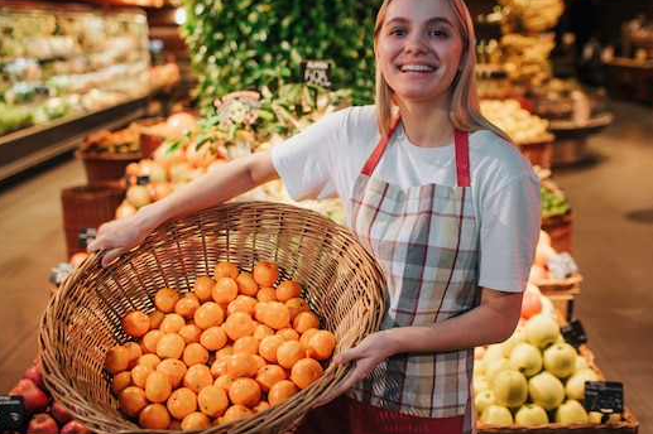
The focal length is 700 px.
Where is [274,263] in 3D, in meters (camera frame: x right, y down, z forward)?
(-0.15, 0.13, 2.03)

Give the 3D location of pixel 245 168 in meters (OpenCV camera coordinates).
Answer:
(-0.21, -0.13, 1.85)

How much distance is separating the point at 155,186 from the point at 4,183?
5.01 m

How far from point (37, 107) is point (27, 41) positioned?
2.96 feet

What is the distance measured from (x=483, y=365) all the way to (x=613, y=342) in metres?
1.70

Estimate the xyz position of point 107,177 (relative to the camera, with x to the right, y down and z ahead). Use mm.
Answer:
(-1937, -354, 6237)

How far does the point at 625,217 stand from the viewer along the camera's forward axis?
6791mm

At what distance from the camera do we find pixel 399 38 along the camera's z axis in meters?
1.52

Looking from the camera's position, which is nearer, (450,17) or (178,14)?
(450,17)

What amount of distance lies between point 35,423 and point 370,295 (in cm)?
148

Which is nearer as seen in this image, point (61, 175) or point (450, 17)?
point (450, 17)

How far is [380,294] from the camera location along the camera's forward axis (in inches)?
62.6

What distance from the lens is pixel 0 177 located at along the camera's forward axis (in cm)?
792

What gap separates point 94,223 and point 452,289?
375 centimetres

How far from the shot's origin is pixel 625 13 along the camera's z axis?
2092cm

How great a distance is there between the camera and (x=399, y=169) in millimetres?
1576

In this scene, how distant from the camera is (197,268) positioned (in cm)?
208

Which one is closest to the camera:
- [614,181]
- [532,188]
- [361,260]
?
[532,188]

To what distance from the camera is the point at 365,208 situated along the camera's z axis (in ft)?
5.19

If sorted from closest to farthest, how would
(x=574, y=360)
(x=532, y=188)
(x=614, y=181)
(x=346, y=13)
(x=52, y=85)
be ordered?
(x=532, y=188) → (x=574, y=360) → (x=346, y=13) → (x=614, y=181) → (x=52, y=85)

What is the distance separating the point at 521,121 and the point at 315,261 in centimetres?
567

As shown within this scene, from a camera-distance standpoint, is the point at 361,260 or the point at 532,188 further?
the point at 361,260

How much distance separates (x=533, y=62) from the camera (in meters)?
9.60
